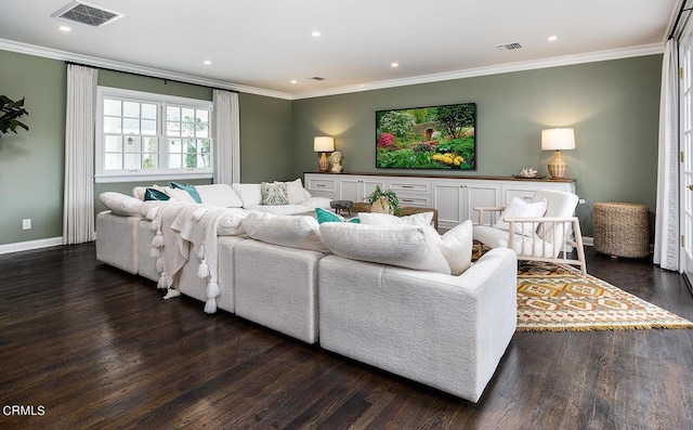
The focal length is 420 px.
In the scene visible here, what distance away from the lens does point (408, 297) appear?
2.04 metres

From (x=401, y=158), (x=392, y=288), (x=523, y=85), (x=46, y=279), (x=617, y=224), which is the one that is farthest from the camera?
(x=401, y=158)

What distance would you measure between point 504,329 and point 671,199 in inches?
125

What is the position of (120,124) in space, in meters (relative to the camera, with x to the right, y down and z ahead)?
(-3.24, -1.31, 6.09)

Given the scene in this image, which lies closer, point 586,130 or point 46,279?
point 46,279

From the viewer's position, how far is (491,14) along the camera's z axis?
3.94 m

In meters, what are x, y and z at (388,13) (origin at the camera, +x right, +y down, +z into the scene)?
(0.39, -1.87, 3.95)

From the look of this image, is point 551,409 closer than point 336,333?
Yes

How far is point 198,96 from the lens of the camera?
22.9ft

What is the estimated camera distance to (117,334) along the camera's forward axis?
2.73 m

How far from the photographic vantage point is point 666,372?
221cm

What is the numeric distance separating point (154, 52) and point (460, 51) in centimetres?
382

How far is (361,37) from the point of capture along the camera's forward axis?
4.68 m

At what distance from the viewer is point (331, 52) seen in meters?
5.31

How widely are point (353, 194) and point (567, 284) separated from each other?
165 inches

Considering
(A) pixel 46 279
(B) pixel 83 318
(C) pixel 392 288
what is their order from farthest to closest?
(A) pixel 46 279 > (B) pixel 83 318 > (C) pixel 392 288

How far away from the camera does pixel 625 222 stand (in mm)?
4703

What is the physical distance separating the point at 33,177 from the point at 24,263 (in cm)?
133

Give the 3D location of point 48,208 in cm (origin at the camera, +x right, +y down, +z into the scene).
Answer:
(-385, -8, 548)

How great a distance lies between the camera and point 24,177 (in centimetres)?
525

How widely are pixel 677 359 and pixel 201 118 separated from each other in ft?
22.5

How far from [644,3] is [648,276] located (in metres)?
2.46

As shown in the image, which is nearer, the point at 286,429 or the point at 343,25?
the point at 286,429
